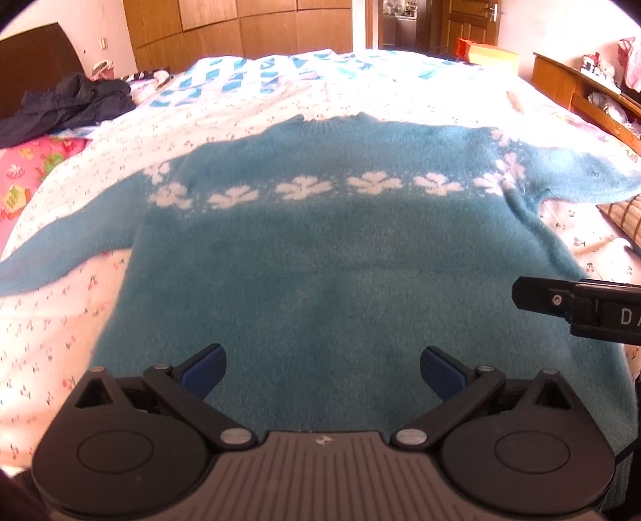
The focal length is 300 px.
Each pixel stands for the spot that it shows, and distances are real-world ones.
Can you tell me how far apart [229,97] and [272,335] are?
606mm

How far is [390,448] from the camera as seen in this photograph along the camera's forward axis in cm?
5.7

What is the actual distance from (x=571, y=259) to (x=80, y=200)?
616 mm

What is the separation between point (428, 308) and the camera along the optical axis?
7.87 inches

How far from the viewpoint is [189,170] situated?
12.53 inches

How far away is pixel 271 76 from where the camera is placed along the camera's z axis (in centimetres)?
70.2

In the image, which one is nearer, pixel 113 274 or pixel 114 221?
pixel 113 274

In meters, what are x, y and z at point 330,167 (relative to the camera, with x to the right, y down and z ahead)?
(0.008, -0.122, 0.315)

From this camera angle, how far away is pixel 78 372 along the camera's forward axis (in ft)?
0.56

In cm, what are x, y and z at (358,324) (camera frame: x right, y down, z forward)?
(2.3, 3.0, 19.3)

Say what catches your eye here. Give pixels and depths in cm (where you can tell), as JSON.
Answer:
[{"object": "sweater", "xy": [341, 281], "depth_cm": 21.6}, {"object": "bedsheet", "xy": [52, 341]}, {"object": "headboard", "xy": [36, 76]}]

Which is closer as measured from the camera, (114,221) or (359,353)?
(359,353)

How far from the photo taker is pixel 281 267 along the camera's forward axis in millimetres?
226

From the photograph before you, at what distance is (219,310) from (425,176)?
251 mm

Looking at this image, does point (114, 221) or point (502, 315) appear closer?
point (502, 315)

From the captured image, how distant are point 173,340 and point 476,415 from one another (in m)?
0.18

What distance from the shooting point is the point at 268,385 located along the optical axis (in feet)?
0.55

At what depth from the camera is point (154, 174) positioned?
33.6 cm
